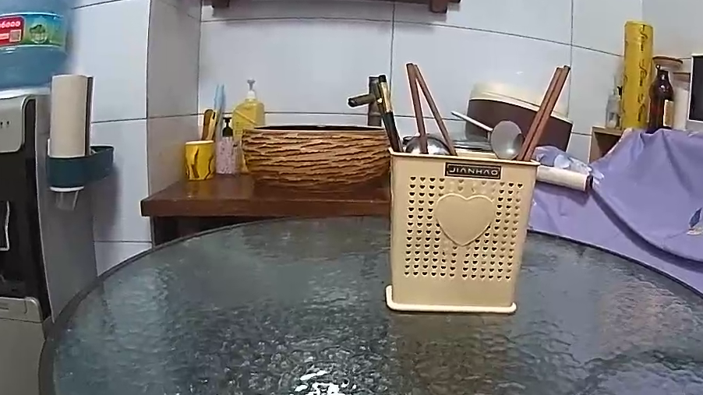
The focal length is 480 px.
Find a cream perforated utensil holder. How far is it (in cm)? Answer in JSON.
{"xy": [457, 210], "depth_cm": 44.2}
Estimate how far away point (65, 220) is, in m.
0.90
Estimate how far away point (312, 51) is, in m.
1.34
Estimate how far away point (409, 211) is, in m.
0.45
